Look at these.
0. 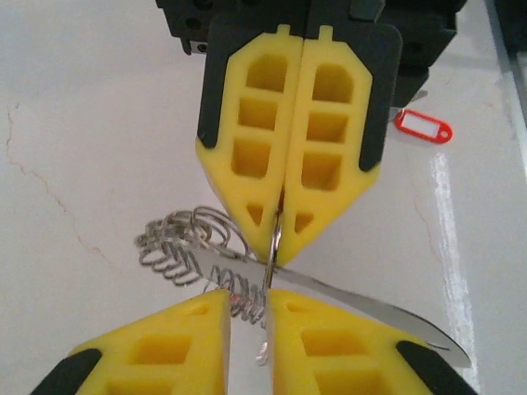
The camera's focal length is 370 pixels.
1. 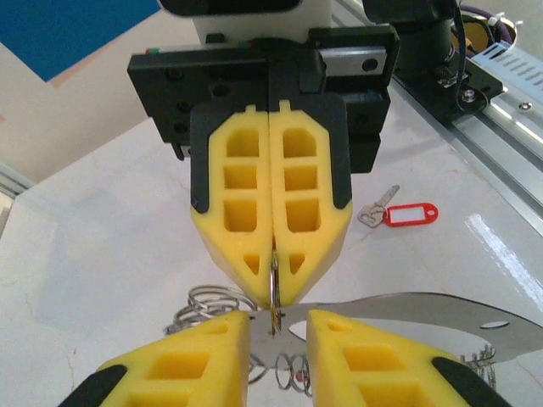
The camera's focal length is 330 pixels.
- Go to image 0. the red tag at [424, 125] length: 2.0in.
